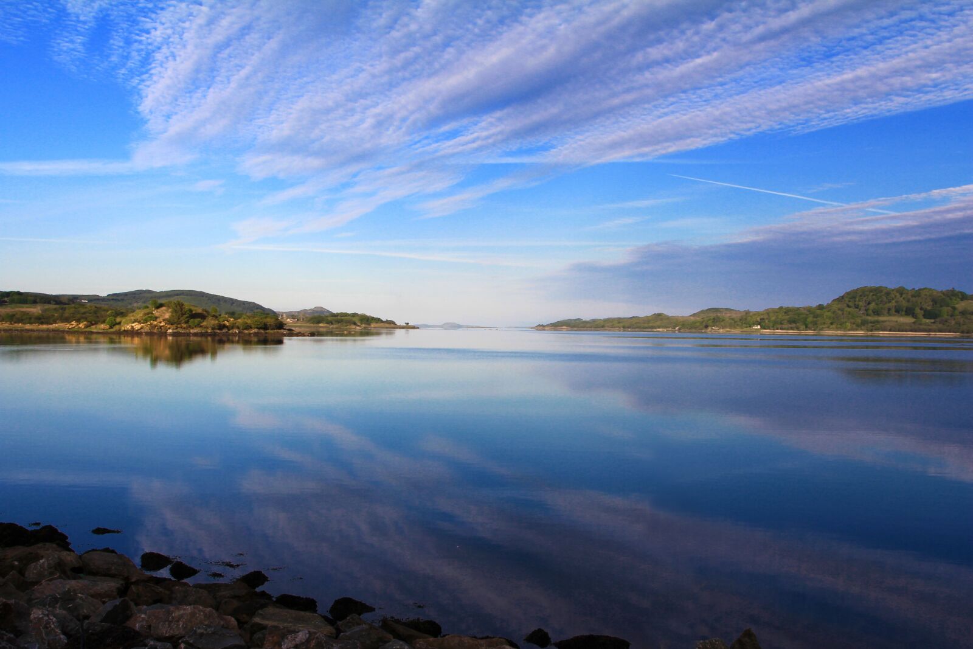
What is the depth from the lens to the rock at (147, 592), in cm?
535.5
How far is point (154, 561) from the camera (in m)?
6.434
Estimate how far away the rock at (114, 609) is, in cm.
482.0
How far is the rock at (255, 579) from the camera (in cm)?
603.1
